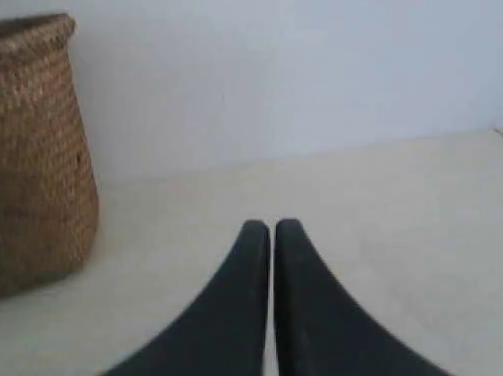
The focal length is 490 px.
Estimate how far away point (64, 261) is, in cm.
50.3
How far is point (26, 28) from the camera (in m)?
0.568
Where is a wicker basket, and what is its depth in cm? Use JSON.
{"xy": [28, 200], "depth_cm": 46.7}
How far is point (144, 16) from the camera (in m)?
0.599
